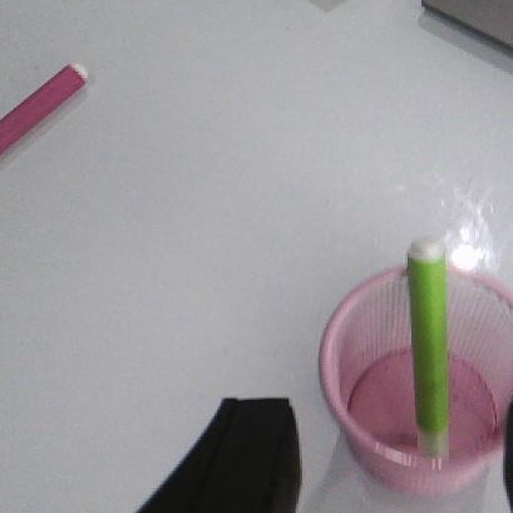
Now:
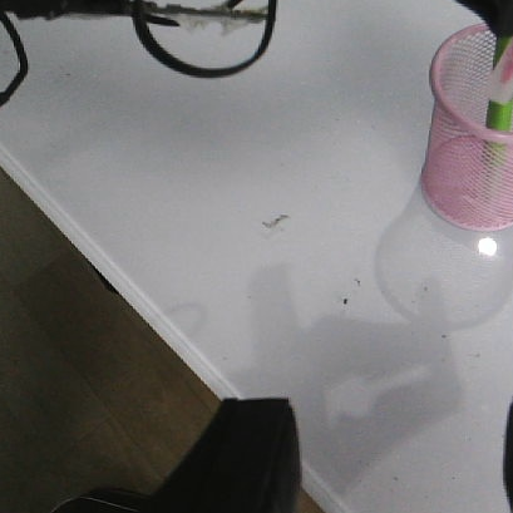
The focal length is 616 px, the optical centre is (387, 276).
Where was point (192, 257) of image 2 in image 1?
out of view
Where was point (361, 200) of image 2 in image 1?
hidden
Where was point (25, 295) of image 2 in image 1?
out of view
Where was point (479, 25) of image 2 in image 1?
[387, 272]
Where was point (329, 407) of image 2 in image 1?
out of view
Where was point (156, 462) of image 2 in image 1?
out of view
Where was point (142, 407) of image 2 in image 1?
out of view
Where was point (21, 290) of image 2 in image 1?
out of view
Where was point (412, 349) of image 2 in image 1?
out of view
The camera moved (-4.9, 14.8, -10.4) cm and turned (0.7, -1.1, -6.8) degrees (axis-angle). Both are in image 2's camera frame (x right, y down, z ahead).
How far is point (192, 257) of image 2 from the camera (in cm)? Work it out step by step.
Match in image 1: out of view, so can't triangulate
Depth ≈ 39.7 cm
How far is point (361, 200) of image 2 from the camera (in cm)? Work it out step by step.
Match in image 1: hidden, so can't triangulate
Depth ≈ 42.5 cm
